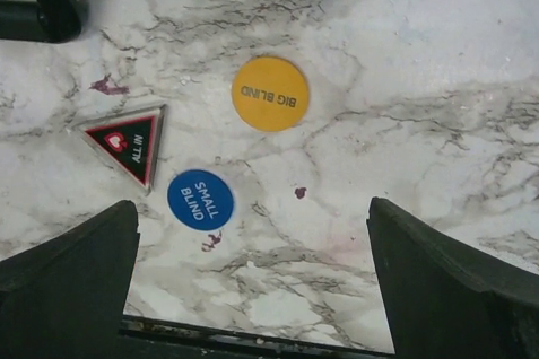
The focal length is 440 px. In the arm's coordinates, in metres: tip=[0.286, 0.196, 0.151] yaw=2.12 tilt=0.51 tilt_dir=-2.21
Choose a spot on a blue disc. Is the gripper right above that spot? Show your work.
Blue disc: at (200, 196)
Spot straight below the gripper: (306, 100)
Gap right in the image ≈ -0.075 m
Gap up in the image ≈ -0.075 m
Image right, in the arm's axes = (cos(yaw), sin(yaw)) = (cos(2.12), sin(2.12)) = (-0.522, 0.853)
Image up, in the arm's axes = (-sin(yaw), cos(yaw)) = (-0.853, -0.522)
Move = gap right * image right + gap up * image up = -0.075 * (-0.522, 0.853) + (-0.075) * (-0.853, -0.522) = (0.103, -0.025) m
Goal = tip + move = (0.286, 0.196) + (0.103, -0.025) = (0.389, 0.171) m
Length of the move = sqrt(0.103^2 + (-0.025)^2) = 0.106 m
Lined up (within 0.02 m)? 0.106 >= 0.02, so no
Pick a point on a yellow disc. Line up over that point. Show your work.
Yellow disc: at (270, 92)
Spot straight below the gripper: (306, 100)
Gap right in the image ≈ -0.022 m
Gap up in the image ≈ 0.004 m
Image right, in the arm's axes = (cos(yaw), sin(yaw)) = (cos(2.12), sin(2.12)) = (-0.522, 0.853)
Image up, in the arm's axes = (-sin(yaw), cos(yaw)) = (-0.853, -0.522)
Move = gap right * image right + gap up * image up = -0.022 * (-0.522, 0.853) + 0.004 * (-0.853, -0.522) = (0.008, -0.021) m
Goal = tip + move = (0.286, 0.196) + (0.008, -0.021) = (0.294, 0.175) m
Length of the move = sqrt(0.008^2 + (-0.021)^2) = 0.022 m
Already lined up (within 0.02 m)? 0.022 >= 0.02, so no
